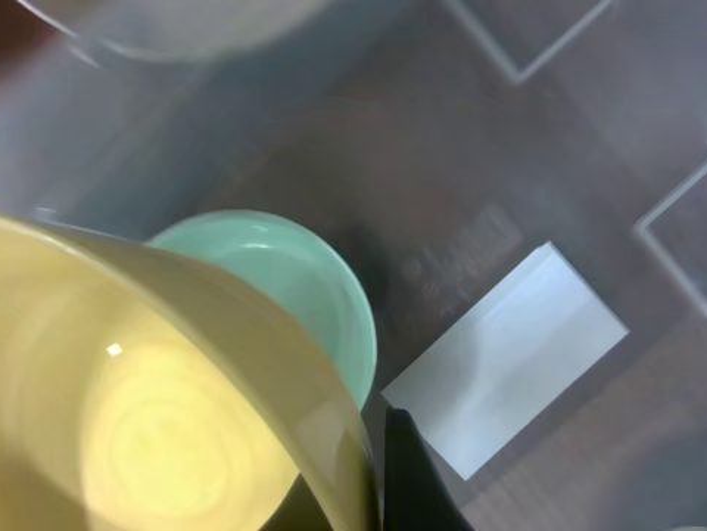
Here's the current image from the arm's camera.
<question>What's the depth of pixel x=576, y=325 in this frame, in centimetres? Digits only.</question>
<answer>26.4</answer>
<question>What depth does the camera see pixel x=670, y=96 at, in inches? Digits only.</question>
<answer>10.2</answer>
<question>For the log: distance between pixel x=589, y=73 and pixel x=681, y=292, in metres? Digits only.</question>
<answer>0.133</answer>
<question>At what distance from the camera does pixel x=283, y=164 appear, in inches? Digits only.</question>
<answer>10.2</answer>
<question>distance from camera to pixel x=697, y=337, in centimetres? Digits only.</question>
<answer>27.0</answer>
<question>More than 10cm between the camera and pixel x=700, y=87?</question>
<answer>Yes</answer>
